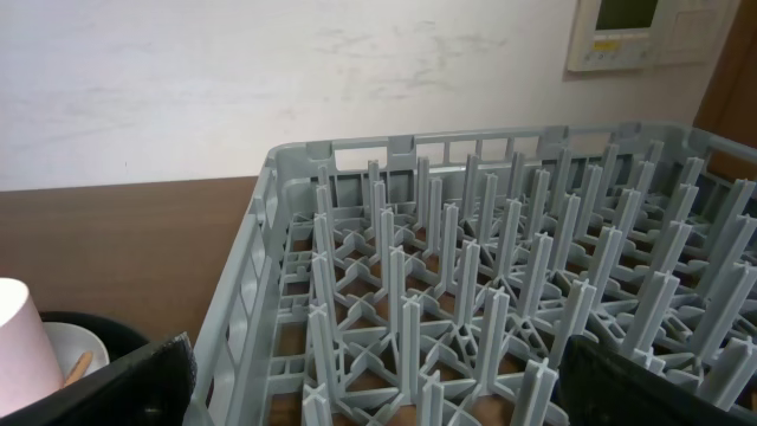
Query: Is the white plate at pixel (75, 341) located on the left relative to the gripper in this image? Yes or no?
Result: Yes.
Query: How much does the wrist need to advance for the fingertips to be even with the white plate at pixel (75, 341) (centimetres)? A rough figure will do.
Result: 14 centimetres.
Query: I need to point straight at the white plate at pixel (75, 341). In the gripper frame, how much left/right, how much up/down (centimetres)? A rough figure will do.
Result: Left 22 centimetres and down 13 centimetres.
